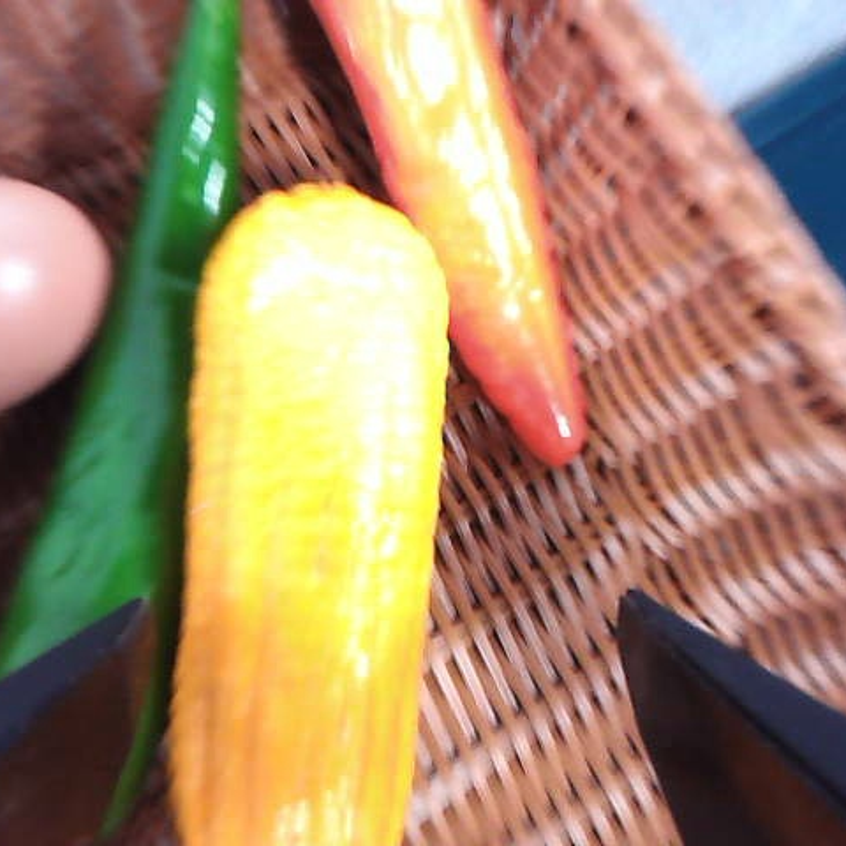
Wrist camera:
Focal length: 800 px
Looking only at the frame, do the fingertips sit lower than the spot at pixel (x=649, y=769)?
no
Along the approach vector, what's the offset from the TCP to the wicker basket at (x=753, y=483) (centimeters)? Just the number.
3.8
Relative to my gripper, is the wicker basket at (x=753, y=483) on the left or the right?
right
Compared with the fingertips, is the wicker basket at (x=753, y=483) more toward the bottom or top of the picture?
top
